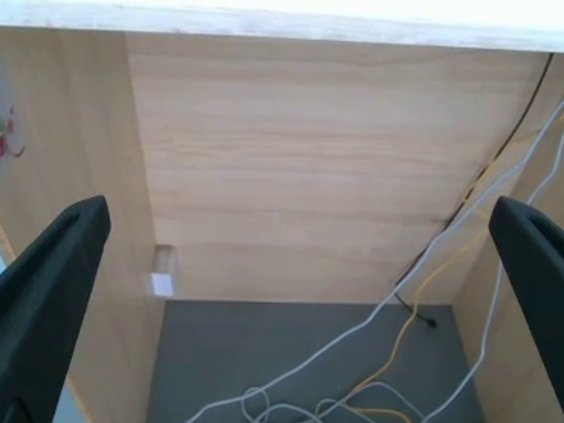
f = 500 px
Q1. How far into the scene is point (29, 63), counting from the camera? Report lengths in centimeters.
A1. Maybe 44.7cm.

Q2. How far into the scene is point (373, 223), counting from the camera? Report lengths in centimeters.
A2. Maybe 110.9cm.

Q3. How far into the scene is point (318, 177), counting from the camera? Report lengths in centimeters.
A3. Maybe 101.4cm.

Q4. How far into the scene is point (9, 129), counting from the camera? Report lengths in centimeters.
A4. Maybe 40.4cm.

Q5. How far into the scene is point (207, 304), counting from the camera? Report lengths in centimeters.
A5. Maybe 126.8cm.

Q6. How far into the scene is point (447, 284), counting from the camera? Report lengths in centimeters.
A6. Maybe 125.7cm.

